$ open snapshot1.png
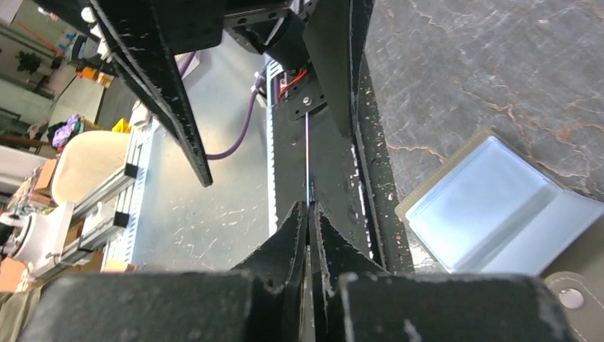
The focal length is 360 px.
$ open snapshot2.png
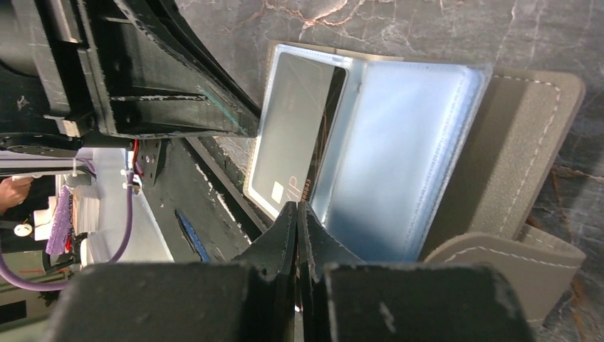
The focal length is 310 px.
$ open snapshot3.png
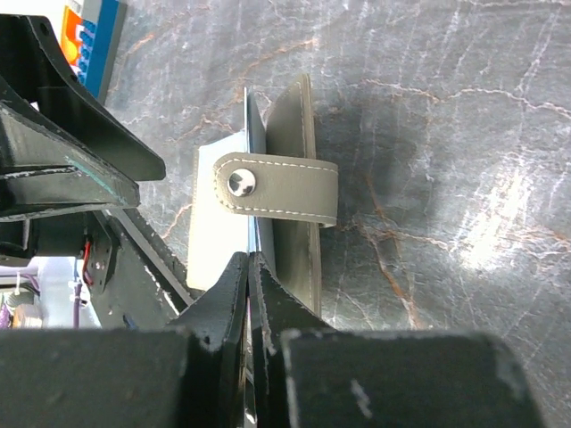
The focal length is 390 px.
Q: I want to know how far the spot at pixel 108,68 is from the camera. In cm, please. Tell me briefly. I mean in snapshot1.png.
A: Approximately 145.7 cm.
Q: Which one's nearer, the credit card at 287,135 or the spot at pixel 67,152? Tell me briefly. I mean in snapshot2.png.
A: I'd say the credit card at 287,135.
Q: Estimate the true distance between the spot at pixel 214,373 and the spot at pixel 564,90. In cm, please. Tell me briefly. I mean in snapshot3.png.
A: Looks like 13.6 cm.
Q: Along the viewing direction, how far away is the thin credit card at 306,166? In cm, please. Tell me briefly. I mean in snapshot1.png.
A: It's about 40.9 cm away.
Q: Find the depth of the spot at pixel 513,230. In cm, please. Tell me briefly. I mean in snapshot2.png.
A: Looks like 9.3 cm.
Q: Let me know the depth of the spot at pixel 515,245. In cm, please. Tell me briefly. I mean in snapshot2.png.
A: About 8.4 cm from the camera.
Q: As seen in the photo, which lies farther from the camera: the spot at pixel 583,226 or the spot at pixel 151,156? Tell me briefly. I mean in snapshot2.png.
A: The spot at pixel 151,156 is the farther one.
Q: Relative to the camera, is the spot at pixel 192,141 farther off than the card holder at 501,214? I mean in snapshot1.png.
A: no
